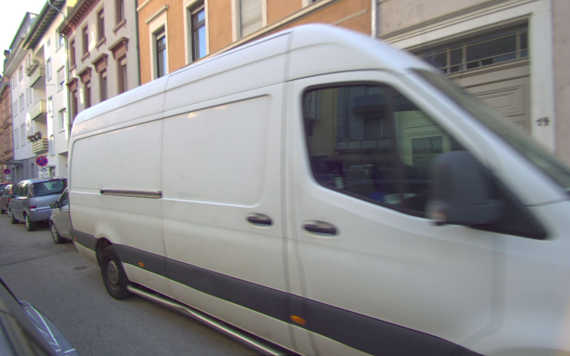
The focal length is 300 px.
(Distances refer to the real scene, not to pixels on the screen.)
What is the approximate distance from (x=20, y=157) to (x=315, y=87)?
39.5 metres

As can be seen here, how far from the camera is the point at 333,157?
1.76 m

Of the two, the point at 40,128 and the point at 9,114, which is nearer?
the point at 40,128

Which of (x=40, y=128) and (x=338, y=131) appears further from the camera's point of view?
(x=40, y=128)

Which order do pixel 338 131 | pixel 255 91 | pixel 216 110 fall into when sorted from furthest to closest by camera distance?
pixel 216 110 → pixel 255 91 → pixel 338 131

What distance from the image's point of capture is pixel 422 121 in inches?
56.7

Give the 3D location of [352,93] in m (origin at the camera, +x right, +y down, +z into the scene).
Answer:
(0.40, -0.45, 1.65)

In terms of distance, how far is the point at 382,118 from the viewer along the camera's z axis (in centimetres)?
154

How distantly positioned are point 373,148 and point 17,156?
1640 inches

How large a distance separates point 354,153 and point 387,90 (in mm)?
379

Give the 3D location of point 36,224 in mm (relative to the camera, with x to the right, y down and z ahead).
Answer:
(-7832, 1481, 9522)

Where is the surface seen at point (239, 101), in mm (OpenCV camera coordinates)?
(-314, -560, 2260)

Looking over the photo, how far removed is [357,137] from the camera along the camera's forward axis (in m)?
1.71

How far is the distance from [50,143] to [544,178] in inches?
1124

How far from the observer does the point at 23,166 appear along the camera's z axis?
27.9 m

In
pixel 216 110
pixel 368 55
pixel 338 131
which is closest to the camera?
pixel 368 55

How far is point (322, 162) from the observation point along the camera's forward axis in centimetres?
181

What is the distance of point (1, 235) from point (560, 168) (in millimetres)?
11966

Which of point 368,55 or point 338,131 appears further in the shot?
point 338,131

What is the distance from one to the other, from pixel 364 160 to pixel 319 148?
33cm

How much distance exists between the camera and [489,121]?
1.27 metres

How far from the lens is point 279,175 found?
6.66 feet

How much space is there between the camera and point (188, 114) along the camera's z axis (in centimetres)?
237
